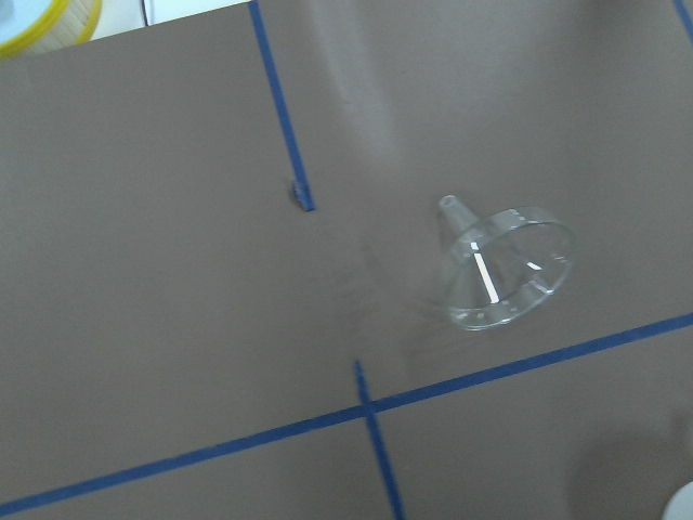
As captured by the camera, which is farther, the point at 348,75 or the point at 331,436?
the point at 348,75

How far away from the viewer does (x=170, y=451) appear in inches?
16.26

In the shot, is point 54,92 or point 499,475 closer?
point 499,475

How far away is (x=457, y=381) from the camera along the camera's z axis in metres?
0.422

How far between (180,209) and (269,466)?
0.771ft

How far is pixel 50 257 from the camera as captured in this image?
1.462 feet

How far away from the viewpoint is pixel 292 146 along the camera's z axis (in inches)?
18.32

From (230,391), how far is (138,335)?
0.308 feet

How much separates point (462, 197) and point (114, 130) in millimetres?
329

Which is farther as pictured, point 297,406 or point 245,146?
point 245,146

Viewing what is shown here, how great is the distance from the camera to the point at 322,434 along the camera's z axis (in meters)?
0.415

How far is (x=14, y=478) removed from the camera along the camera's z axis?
1.346 ft

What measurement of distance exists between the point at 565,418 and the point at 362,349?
17.7cm

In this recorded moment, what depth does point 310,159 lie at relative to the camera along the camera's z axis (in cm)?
46.3

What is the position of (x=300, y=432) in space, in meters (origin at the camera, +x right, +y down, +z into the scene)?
(-0.038, 0.141, 0.416)

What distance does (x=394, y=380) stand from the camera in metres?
0.423

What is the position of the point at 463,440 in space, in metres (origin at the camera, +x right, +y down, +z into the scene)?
(0.096, 0.146, 0.413)

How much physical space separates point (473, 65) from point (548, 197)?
0.479 ft

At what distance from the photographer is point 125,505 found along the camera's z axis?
1.330ft

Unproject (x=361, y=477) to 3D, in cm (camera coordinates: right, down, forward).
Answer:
(1.2, 17.4, 40.8)

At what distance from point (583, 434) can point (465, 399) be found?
0.100m
